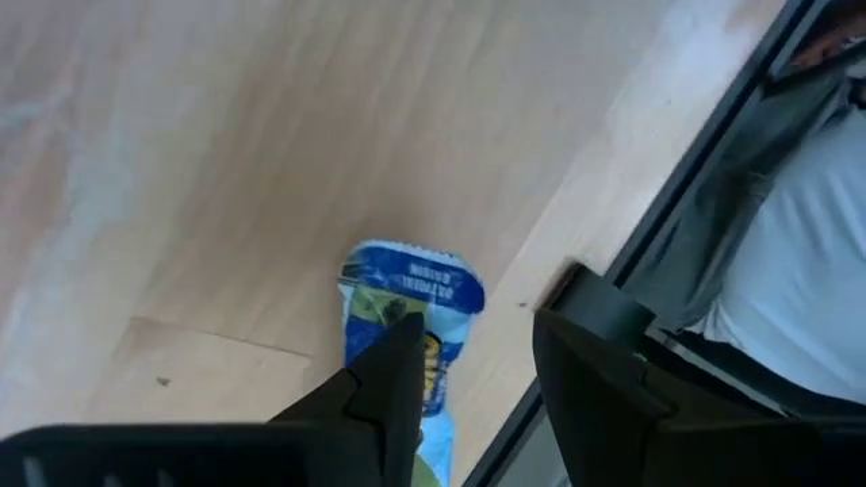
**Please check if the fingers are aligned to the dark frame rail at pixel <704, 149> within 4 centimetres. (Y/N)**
N

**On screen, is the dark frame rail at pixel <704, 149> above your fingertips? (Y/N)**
Y

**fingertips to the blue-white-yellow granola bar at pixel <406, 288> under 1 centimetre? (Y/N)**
N

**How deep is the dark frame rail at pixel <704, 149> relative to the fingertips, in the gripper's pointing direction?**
~6 centimetres

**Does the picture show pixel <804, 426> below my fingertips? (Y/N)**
Y

